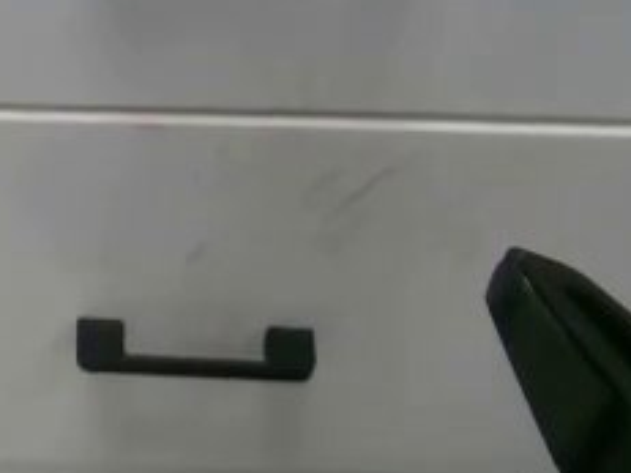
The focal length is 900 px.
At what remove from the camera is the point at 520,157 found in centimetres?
33.7

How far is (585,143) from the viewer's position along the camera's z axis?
0.338 meters

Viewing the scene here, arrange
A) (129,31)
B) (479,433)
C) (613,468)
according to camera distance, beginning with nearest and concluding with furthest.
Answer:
(613,468) < (129,31) < (479,433)

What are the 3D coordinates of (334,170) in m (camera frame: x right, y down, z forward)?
(0.005, -0.022, 0.330)

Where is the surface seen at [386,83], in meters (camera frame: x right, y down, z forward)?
(0.021, -0.048, 0.310)

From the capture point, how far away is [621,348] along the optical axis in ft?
0.381

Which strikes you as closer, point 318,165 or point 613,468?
point 613,468

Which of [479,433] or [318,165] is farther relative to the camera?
[479,433]

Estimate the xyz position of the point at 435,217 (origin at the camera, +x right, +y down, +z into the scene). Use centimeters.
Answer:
(4.2, -0.6, 35.1)

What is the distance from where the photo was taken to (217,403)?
41.2cm

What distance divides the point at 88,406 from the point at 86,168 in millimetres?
139

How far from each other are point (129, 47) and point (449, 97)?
0.347ft

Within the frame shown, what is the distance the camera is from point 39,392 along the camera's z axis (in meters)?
0.393

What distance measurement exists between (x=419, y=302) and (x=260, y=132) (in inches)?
4.29

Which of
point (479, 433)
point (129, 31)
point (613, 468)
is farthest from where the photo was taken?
point (479, 433)

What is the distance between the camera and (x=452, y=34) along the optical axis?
30.2cm

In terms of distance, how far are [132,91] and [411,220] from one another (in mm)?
116

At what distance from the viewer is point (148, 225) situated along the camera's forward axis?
33.4 centimetres

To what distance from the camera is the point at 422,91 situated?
1.031 ft

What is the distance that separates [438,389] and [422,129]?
0.146m

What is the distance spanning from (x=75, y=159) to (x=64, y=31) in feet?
0.159

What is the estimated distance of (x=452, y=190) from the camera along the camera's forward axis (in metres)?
0.344
